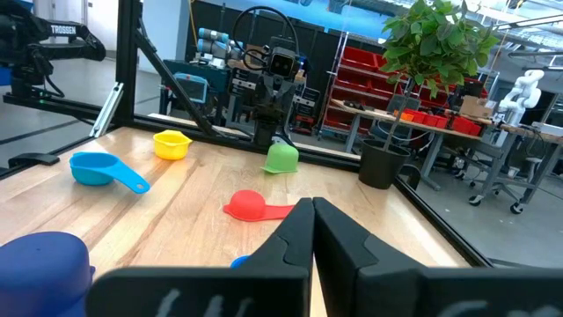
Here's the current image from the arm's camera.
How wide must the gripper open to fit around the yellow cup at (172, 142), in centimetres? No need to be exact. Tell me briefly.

About 6 cm.

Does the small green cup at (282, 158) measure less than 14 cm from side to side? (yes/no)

yes

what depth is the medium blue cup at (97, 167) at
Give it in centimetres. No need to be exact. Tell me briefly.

44 cm.

